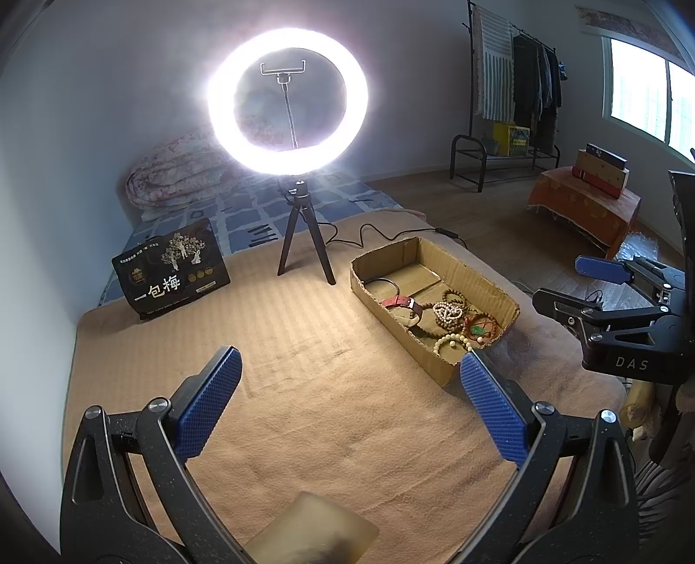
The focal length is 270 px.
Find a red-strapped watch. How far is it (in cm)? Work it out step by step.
Pixel: (399, 300)
Edge pixels: (388, 298), (422, 313)
Apparent size = √((422 - 388)² + (313 - 298)²) = 37 px
Actual size ≈ 5.7 cm
Depth = focal length · actual size / apparent size = 270 · 5.7 / 37 = 41.6 cm
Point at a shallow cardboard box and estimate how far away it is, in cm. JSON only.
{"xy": [418, 265], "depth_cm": 54.0}
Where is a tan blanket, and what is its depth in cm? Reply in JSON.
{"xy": [331, 412], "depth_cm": 31.6}
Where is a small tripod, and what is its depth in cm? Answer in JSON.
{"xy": [302, 204], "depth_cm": 48.2}
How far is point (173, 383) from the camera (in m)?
0.34
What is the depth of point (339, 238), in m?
0.66
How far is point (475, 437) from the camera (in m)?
0.26
